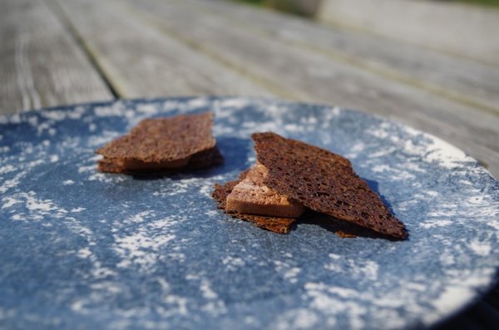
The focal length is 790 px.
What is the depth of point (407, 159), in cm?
27.4
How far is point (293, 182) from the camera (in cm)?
23.8
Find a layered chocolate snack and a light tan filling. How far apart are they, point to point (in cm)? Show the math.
Layered chocolate snack: pixel (307, 187), depth ≈ 23.6 cm
Light tan filling: pixel (260, 197), depth ≈ 24.1 cm
Gap across the image ≈ 1.4 cm
Depth gap = 24.1 - 23.6 = 0.5 cm
Distance = sqrt(gap across the image^2 + depth gap^2) = sqrt(1.4^2 + 0.5^2) = 1.5 cm
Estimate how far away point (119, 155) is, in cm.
27.1
